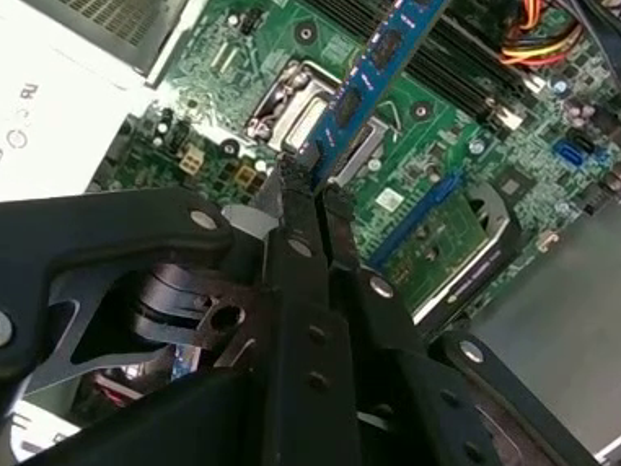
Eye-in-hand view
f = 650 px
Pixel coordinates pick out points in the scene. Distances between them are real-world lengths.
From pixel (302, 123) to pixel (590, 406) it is 20.3 cm.
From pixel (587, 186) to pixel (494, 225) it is 9.2 cm.
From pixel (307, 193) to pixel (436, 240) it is 20.3 cm.
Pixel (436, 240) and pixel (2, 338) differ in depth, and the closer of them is pixel (2, 338).
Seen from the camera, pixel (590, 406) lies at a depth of 32.3 cm.
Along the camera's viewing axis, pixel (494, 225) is 31.9 cm out.
